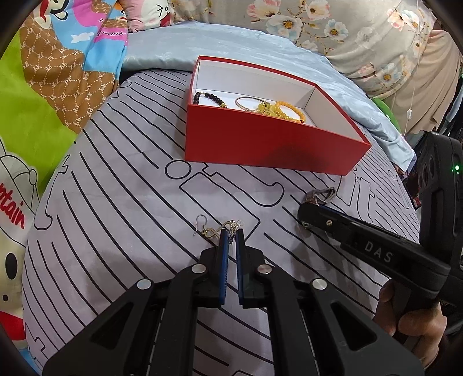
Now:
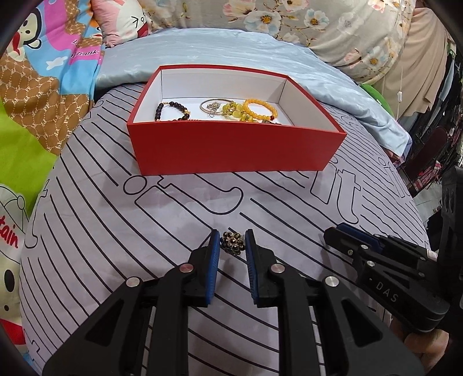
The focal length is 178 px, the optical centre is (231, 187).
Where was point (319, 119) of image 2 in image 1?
[346, 128]
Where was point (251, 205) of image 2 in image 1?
[291, 201]
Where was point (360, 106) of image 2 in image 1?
[373, 120]
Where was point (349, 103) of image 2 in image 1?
[364, 116]
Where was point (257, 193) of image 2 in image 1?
[295, 191]
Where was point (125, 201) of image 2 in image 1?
[168, 185]
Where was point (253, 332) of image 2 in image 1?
hidden
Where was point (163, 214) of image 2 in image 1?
[211, 202]
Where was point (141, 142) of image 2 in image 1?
[199, 127]
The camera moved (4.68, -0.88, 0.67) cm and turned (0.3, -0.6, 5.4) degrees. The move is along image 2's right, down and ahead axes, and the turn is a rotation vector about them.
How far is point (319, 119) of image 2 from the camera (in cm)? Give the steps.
In image 1: (346, 128)
Lens distortion: too large to triangulate
Depth by eye ≈ 21.3 cm
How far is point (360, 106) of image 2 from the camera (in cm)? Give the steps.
In image 1: (373, 120)
Lens distortion: too large to triangulate
Depth by eye ≈ 40.4 cm
